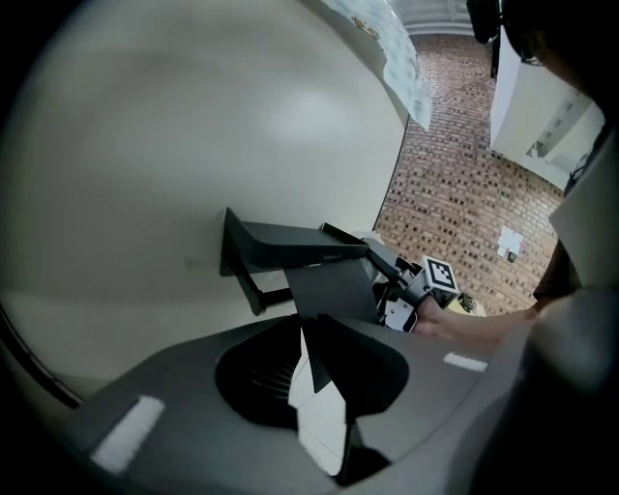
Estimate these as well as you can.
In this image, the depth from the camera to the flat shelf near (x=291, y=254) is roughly 12.0 cm.
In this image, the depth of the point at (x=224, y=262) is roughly 17.5 cm.
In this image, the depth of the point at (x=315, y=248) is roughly 12.9 cm.
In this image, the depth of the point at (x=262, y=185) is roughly 17.2 cm.
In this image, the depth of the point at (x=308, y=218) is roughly 24.3 cm.
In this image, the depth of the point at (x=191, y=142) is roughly 10.3 cm.
